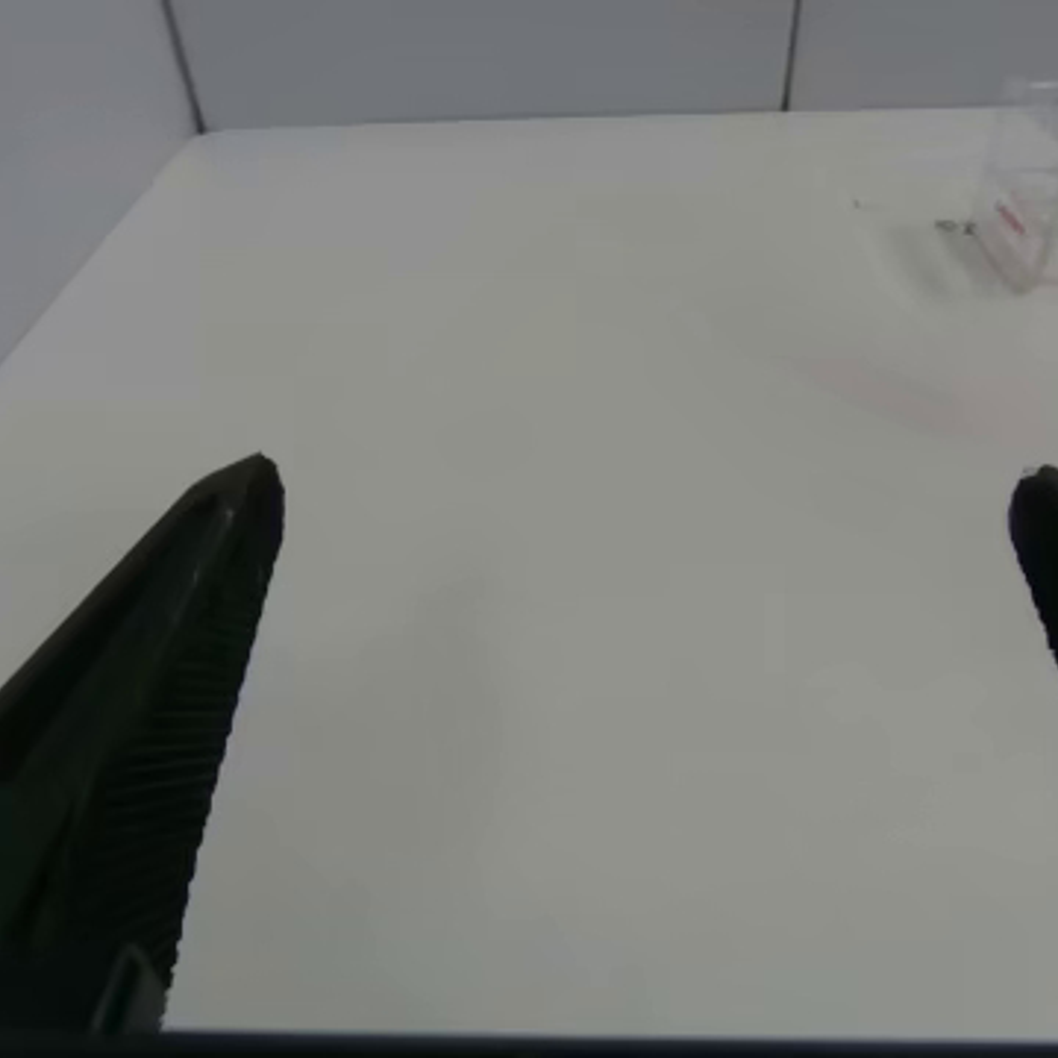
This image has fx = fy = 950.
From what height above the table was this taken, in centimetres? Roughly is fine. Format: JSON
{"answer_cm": 24}

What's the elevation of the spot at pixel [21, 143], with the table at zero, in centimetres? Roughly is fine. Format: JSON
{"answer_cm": 7}

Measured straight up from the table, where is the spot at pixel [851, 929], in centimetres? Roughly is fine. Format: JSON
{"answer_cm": 0}

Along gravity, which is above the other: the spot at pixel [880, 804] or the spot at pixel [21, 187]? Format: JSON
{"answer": "spot at pixel [21, 187]"}

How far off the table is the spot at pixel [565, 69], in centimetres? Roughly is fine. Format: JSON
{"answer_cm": 2}

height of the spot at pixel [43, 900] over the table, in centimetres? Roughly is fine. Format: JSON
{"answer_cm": 17}

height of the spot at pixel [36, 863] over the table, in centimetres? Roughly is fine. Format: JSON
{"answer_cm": 18}

